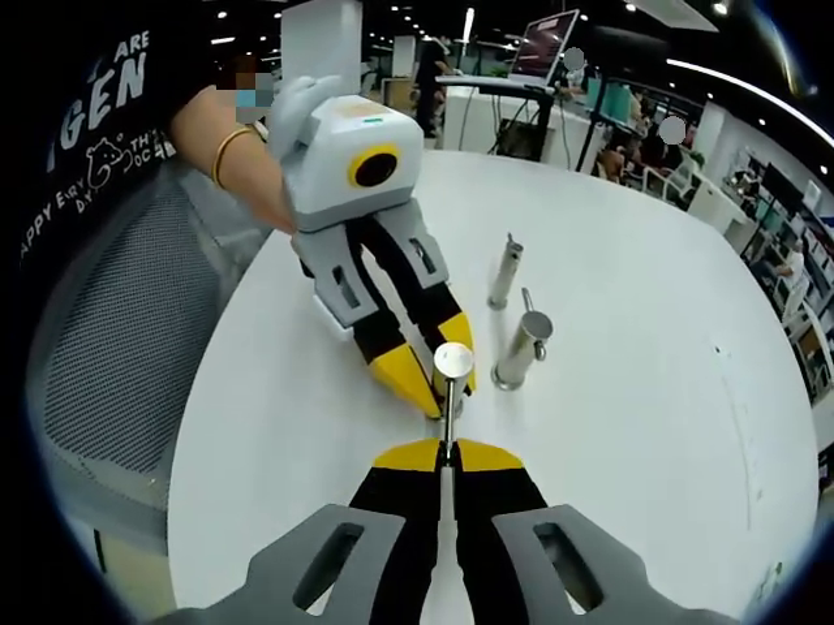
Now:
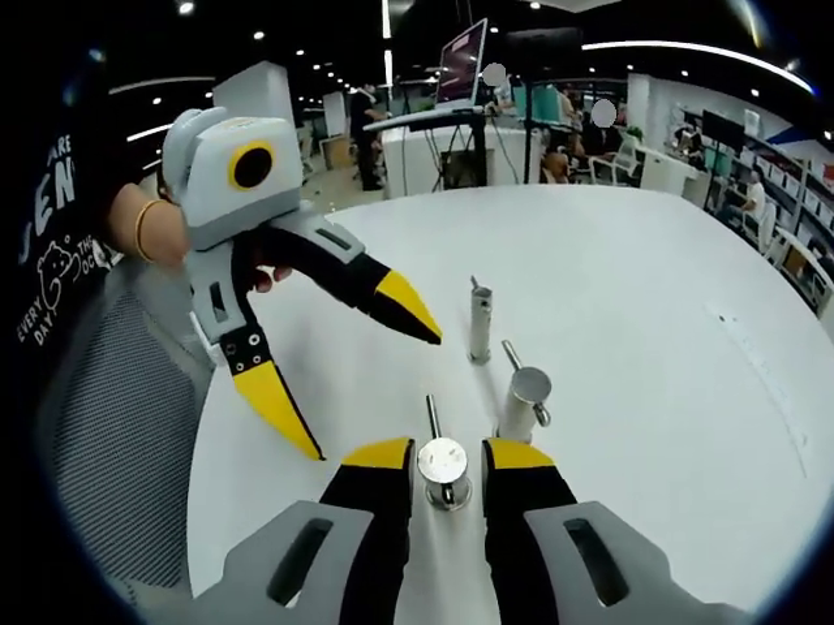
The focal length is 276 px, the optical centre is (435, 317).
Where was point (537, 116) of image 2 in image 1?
[605, 112]
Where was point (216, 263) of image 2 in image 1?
moved
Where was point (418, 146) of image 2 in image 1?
[483, 108]
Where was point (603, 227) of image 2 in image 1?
[637, 232]
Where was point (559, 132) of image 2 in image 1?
[623, 132]
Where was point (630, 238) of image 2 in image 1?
[657, 250]
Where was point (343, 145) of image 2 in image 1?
[405, 87]
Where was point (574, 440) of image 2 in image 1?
[558, 395]
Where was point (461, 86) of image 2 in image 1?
[539, 64]
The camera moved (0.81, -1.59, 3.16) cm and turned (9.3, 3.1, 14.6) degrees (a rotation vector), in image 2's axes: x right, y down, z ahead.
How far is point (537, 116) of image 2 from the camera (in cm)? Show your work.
In image 1: (605, 112)
Lens distortion: too large to triangulate
Depth by eye: about 128.9 cm
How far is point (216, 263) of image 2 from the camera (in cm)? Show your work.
In image 1: it moved, so can't triangulate
Depth by eye: about 11.0 cm
